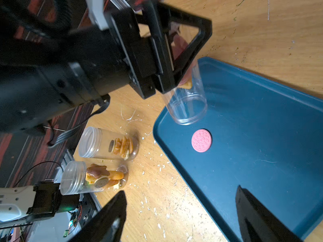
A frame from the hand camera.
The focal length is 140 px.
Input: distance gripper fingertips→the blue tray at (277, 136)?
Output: It measures 18.2 cm.
